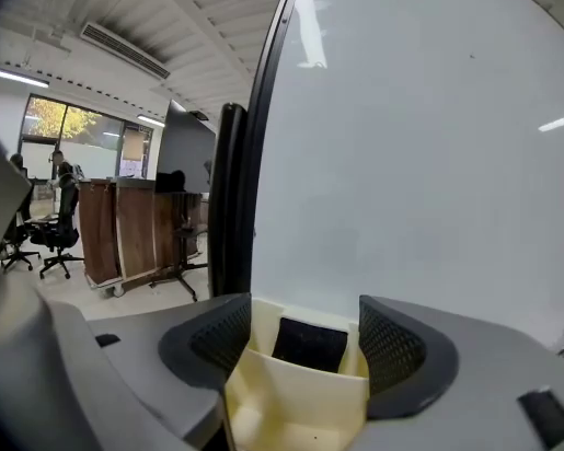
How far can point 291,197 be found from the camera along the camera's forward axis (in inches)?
5.23

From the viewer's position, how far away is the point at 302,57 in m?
0.108

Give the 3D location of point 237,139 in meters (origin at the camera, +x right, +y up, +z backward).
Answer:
(-0.038, 0.070, -0.124)

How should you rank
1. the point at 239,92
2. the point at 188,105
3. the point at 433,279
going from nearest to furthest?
the point at 433,279, the point at 239,92, the point at 188,105

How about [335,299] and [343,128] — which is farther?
[335,299]

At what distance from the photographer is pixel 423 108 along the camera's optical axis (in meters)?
0.084

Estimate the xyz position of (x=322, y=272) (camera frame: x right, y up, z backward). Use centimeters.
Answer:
(3.3, -4.0, -13.4)

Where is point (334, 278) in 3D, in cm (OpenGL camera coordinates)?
(4.3, -4.5, -13.2)

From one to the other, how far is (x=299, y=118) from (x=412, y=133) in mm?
93

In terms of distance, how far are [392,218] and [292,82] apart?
0.145 m

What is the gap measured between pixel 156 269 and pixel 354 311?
202.2 centimetres

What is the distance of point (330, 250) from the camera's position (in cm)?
12.9

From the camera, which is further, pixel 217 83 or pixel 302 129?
pixel 217 83

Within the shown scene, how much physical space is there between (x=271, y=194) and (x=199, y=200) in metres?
2.126

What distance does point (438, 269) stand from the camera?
0.333 feet

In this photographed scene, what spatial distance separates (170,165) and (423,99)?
150.3 centimetres

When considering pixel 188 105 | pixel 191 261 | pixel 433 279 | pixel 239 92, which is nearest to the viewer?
pixel 433 279

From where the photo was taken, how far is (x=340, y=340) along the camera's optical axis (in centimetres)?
10.3

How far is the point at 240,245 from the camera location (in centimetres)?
14.8

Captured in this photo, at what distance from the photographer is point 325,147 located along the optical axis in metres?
0.117

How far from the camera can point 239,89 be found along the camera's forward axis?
2.367 meters

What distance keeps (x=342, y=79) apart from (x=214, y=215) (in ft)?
0.515

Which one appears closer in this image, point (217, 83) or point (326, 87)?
point (326, 87)
